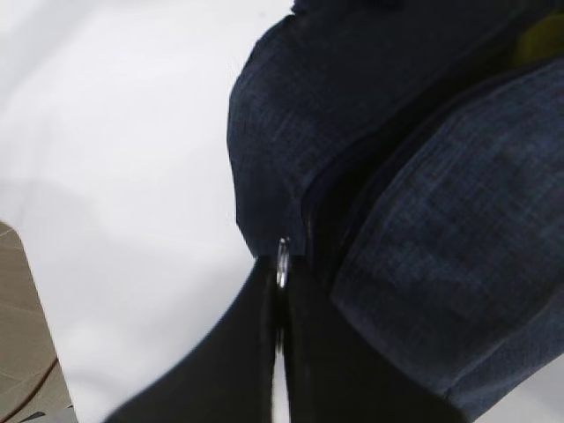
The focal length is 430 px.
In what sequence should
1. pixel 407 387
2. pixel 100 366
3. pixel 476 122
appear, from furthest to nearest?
pixel 100 366 > pixel 476 122 > pixel 407 387

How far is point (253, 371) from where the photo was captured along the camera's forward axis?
6.8 centimetres

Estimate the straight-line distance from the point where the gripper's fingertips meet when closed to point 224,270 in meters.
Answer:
0.17

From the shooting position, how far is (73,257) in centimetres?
30.7

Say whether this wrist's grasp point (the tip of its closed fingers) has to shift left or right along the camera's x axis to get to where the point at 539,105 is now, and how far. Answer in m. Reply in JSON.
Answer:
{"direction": "right", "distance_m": 0.060}

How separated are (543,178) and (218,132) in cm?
27.7

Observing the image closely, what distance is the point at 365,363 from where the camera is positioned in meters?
0.07

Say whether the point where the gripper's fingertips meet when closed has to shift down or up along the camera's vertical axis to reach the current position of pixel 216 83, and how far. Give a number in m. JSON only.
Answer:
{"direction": "up", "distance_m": 0.122}

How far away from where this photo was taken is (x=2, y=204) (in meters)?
0.34

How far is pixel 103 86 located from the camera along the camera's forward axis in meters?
0.39

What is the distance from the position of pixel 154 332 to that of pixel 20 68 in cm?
30.1

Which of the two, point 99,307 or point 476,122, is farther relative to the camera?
point 99,307

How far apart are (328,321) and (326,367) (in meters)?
0.01

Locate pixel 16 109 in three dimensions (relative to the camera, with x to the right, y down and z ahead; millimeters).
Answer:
(-238, -76, 387)

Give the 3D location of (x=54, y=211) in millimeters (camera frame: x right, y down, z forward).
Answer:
(-173, 12, 329)

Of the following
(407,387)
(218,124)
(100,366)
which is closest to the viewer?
(407,387)

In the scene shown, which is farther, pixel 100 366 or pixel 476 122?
pixel 100 366

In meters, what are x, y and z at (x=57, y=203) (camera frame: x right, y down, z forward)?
(-0.172, 0.006, 0.332)

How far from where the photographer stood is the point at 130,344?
273 millimetres

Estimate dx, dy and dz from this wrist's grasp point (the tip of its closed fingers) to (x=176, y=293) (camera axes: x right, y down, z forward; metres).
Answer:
(-0.070, 0.039, 0.165)

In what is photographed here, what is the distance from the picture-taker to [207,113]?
1.170ft

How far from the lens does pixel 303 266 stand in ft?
0.36

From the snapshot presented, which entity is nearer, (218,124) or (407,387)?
(407,387)

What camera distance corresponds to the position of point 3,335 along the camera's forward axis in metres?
1.03

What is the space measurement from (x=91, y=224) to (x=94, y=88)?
138 millimetres

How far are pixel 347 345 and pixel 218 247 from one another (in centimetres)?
23.0

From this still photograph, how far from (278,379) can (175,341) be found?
6.9cm
